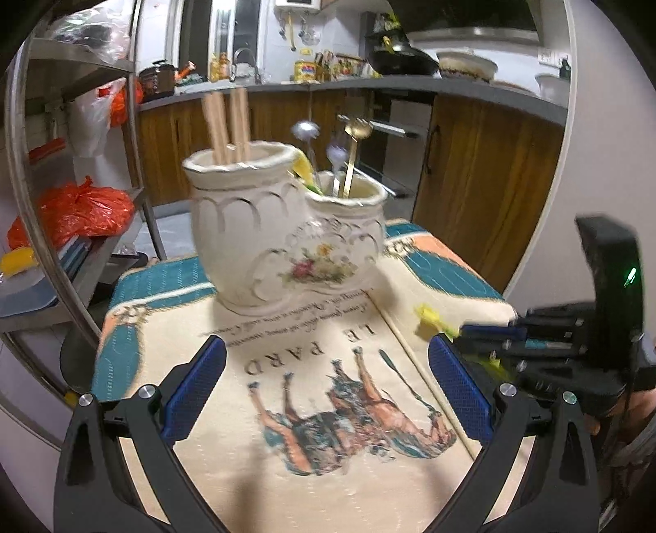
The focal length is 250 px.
Looking at the white ceramic double-pot utensil holder @ (283, 230) and the metal rack @ (135, 130), the one further back is the metal rack.
For the spot at pixel (222, 449) versus the spot at pixel (233, 112), closer to the camera is the spot at pixel (222, 449).
The depth of the spot at pixel (155, 277) is 0.23 m.
Relative to the camera, the spot at pixel (258, 147) sits at a depth of 0.19 m.
The distance of the white ceramic double-pot utensil holder @ (283, 230) from the metal rack @ (135, 130) is about 0.76 m.
